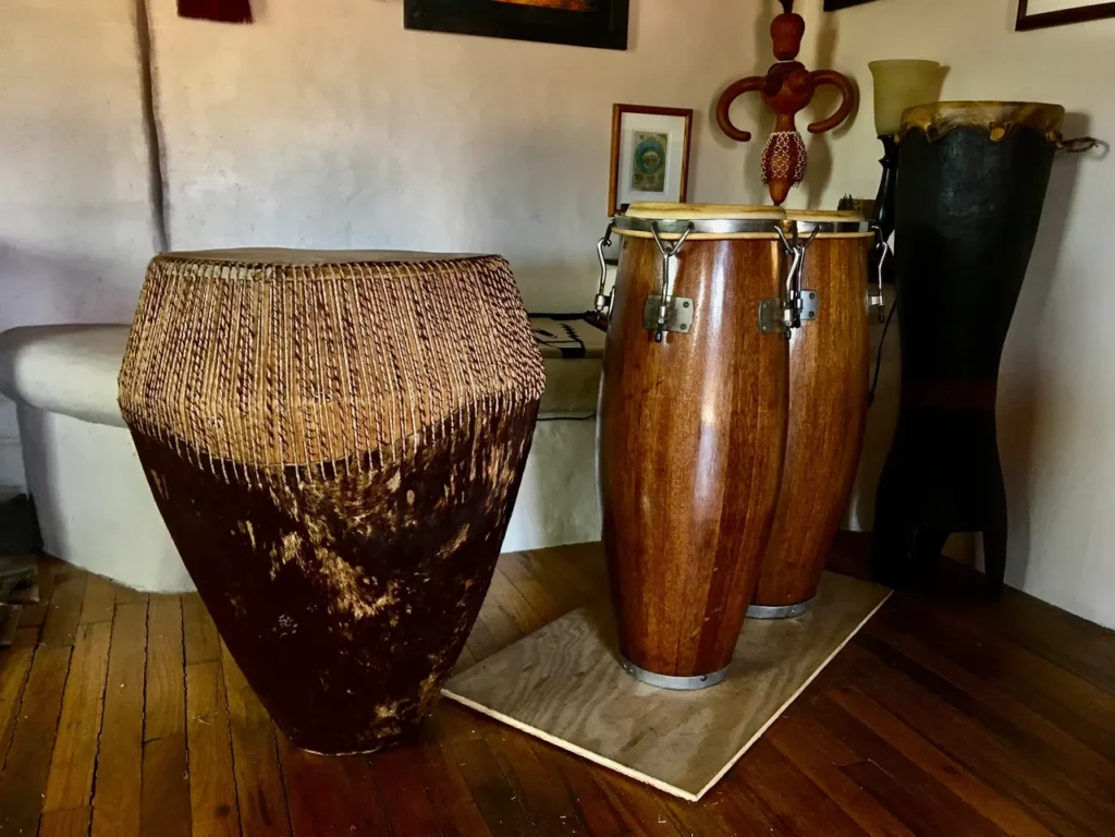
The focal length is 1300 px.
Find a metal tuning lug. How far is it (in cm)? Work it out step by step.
Pixel: (663, 303)
Opposite edges: (657, 225), (663, 339)
Apparent size = √((663 − 657)² + (339 − 225)²) = 114 px
Physical size ≈ 17.5 cm
Depth = focal length × physical size / apparent size = 1300 × 17.5 / 114 = 199.6 cm
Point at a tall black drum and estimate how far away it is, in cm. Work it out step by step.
Pixel: (958, 319)
Opposite edges: (897, 584), (984, 101)
Apparent size = √((984 − 897)² + (584 − 101)²) = 491 px
Physical size ≈ 92.3 cm
Depth = focal length × physical size / apparent size = 1300 × 92.3 / 491 = 244.4 cm
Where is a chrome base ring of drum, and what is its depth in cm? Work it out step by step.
Pixel: (674, 680)
Opposite edges: (623, 669), (722, 681)
Apparent size = √((722 − 623)² + (681 − 669)²) = 100 px
Physical size ≈ 16.7 cm
Depth = focal length × physical size / apparent size = 1300 × 16.7 / 100 = 217.1 cm
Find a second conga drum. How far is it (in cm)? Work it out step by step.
Pixel: (693, 432)
Opposite edges: (676, 687), (706, 207)
Apparent size = √((706 − 676)² + (687 − 207)²) = 481 px
Physical size ≈ 74.7 cm
Depth = focal length × physical size / apparent size = 1300 × 74.7 / 481 = 201.9 cm
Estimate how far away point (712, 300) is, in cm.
196.6
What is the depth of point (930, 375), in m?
2.509
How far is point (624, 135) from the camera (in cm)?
327.0
